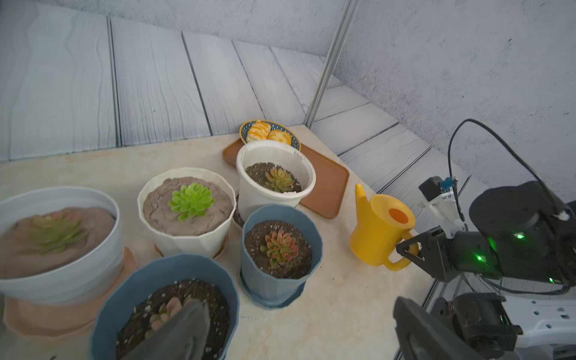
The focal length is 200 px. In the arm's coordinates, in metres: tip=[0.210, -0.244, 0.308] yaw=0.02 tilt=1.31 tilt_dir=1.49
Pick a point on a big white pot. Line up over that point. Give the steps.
Big white pot: pixel (262, 199)
Where the gripper would land: below the picture
Gap right in the picture: about -0.001 m
Gap up in the picture: about 0.234 m
Picture right, in the arm's axes = (cos(yaw), sin(yaw)) = (cos(0.02), sin(0.02)) = (1.000, 0.020)
Picture up, in the arm's axes = (-sin(yaw), cos(yaw)) = (-0.020, 1.000)
Move = gap right * picture right + gap up * picture up = -0.001 * (1.000, 0.020) + 0.234 * (-0.020, 1.000) = (-0.006, 0.234) m
Target = tip + move = (0.210, -0.244) + (-0.006, 0.234) = (0.204, -0.010) m
Length of the move = sqrt((-0.006)^2 + 0.234^2) = 0.234 m
Lined up to begin with (within 0.02 m)? 0.234 >= 0.02, so no
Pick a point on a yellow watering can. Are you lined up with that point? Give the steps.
Yellow watering can: pixel (373, 236)
Where the gripper would land: below the picture
Gap right in the picture: about 0.226 m
Gap up in the picture: about 0.200 m
Picture right, in the arm's axes = (cos(yaw), sin(yaw)) = (cos(0.02), sin(0.02)) = (1.000, 0.020)
Picture up, in the arm's axes = (-sin(yaw), cos(yaw)) = (-0.020, 1.000)
Move = gap right * picture right + gap up * picture up = 0.226 * (1.000, 0.020) + 0.200 * (-0.020, 1.000) = (0.222, 0.205) m
Target = tip + move = (0.210, -0.244) + (0.222, 0.205) = (0.432, -0.039) m
Length of the move = sqrt(0.222^2 + 0.205^2) = 0.302 m
Lined up (within 0.02 m)? 0.302 >= 0.02, so no
